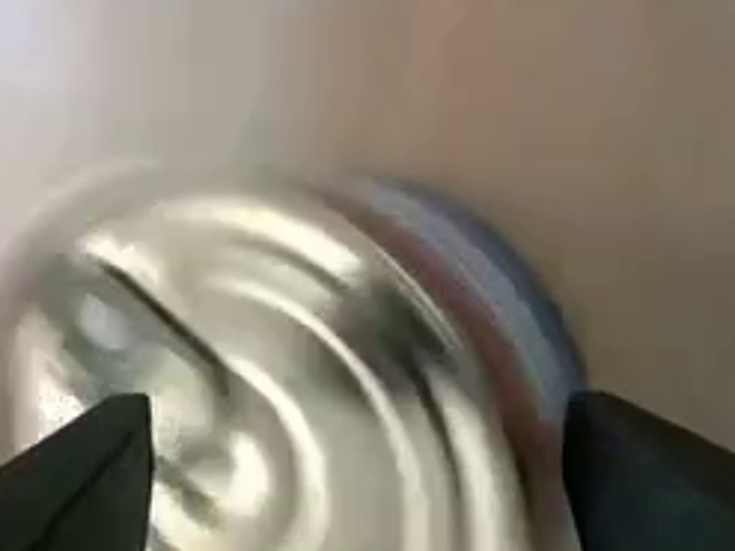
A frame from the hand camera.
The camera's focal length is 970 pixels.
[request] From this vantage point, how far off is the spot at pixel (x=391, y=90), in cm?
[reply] About 15.0 centimetres
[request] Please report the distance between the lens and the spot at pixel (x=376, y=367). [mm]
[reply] About 132 millimetres
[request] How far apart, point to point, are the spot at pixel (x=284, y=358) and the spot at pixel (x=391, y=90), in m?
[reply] About 0.045 metres
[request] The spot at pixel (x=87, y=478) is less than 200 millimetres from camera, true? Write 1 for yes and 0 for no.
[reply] 1
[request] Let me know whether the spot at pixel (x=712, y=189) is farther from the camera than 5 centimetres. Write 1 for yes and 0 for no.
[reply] 1
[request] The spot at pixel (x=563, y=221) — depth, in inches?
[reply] About 5.6 inches
